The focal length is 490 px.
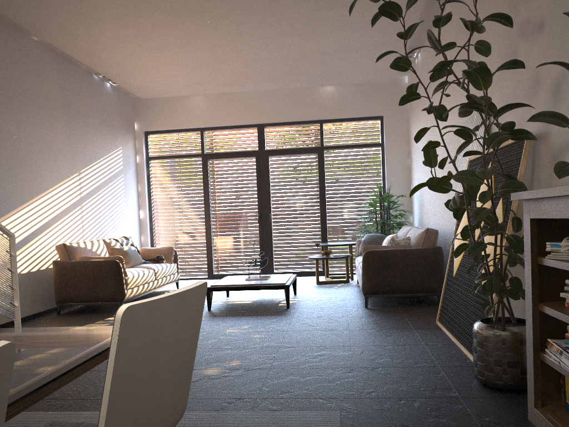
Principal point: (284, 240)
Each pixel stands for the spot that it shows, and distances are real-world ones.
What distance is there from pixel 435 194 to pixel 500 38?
9.83 feet

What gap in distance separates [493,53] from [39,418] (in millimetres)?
4296

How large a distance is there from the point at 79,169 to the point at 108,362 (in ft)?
22.8

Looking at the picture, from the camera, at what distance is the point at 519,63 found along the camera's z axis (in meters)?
2.61

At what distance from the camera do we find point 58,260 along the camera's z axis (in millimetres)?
6287

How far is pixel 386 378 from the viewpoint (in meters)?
3.27

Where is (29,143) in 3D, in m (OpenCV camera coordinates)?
(-3.18, -1.21, 6.13)

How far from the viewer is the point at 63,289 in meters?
6.16

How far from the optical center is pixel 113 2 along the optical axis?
16.8ft

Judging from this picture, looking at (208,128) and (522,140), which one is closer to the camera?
(522,140)

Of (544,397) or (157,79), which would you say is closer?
(544,397)

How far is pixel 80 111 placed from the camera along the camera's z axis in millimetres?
7423

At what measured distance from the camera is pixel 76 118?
23.9ft

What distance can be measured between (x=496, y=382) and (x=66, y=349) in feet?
8.06

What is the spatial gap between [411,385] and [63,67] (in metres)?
6.47

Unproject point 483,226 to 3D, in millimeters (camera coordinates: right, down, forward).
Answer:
(1589, -117, 3936)

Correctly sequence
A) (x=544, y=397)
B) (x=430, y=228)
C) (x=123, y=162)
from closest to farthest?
1. (x=544, y=397)
2. (x=430, y=228)
3. (x=123, y=162)

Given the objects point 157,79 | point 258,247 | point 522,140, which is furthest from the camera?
point 258,247

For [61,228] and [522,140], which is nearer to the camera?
[522,140]

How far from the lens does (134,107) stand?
9.41 m

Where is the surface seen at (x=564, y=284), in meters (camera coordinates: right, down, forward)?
(1.41, 0.22, 2.47)

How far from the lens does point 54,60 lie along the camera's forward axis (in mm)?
6774

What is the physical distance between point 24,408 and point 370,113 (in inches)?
336
